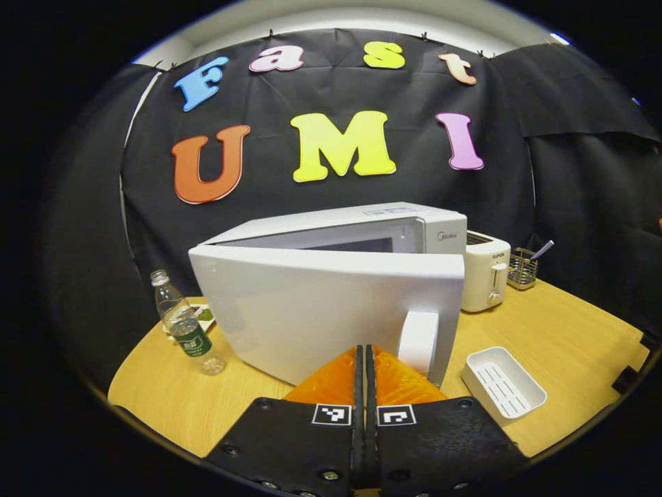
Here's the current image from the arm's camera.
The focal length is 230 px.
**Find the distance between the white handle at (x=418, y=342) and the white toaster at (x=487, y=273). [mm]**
I'd say 335 mm.

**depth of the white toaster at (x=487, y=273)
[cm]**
33.9 cm or so.

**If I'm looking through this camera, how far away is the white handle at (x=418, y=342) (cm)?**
Approximately 11.1 cm.

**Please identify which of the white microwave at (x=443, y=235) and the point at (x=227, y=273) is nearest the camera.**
The point at (x=227, y=273) is closer.

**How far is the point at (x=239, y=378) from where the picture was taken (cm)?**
Maybe 28.7 cm.

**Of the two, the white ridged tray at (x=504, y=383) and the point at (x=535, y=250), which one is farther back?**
It would be the point at (x=535, y=250).

